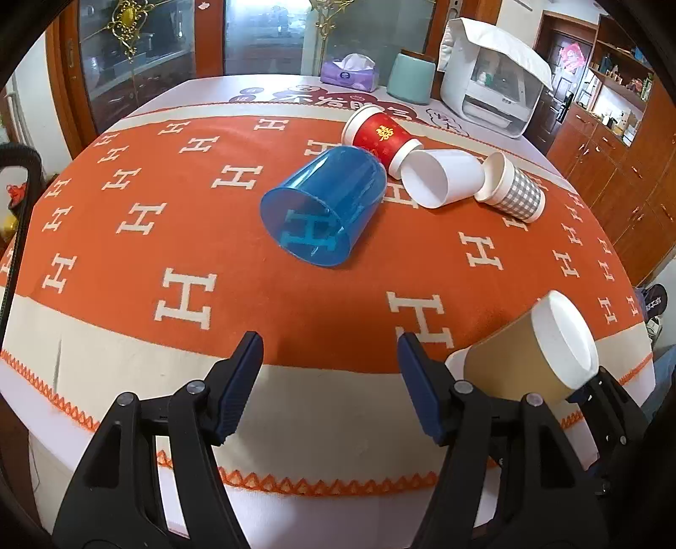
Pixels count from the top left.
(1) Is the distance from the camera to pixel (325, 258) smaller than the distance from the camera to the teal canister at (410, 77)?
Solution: Yes
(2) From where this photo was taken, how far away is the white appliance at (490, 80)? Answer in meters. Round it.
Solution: 0.44 meters
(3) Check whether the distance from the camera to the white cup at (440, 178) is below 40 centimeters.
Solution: Yes
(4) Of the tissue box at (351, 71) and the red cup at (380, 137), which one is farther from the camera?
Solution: The tissue box
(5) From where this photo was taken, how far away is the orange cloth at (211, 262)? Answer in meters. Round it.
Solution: 0.19 meters
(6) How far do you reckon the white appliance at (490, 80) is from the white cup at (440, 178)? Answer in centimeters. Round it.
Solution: 53 centimeters
